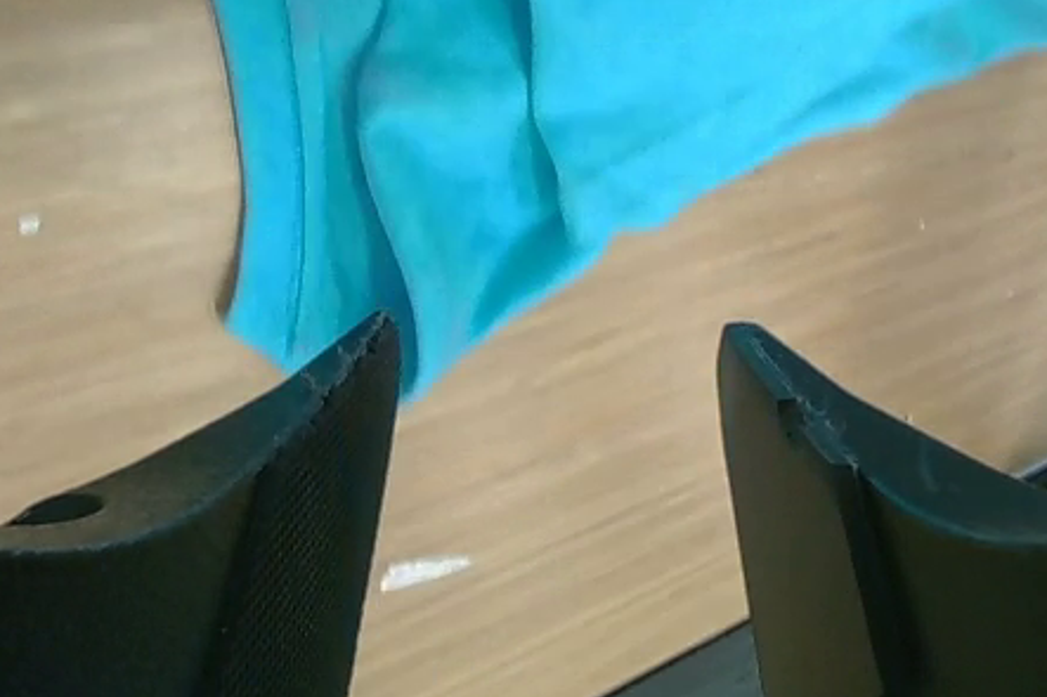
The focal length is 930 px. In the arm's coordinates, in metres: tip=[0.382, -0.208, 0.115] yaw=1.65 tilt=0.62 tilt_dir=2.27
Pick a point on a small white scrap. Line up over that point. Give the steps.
Small white scrap: at (412, 572)
Spot straight below the gripper: (375, 127)
Error right in the picture ≈ 0.001 m
Error up in the picture ≈ -0.181 m
Picture right, in the arm's axes = (cos(yaw), sin(yaw)) = (cos(1.65), sin(1.65)) = (-0.079, 0.997)
Picture up, in the arm's axes = (-sin(yaw), cos(yaw)) = (-0.997, -0.079)
Move = error right * picture right + error up * picture up = 0.001 * (-0.079, 0.997) + (-0.181) * (-0.997, -0.079) = (0.180, 0.015) m
Target = tip + move = (0.382, -0.208) + (0.180, 0.015) = (0.562, -0.193) m
Length of the move = sqrt(0.180^2 + 0.015^2) = 0.181 m
Lined up before moving (within 0.02 m)? 0.181 >= 0.02, so no
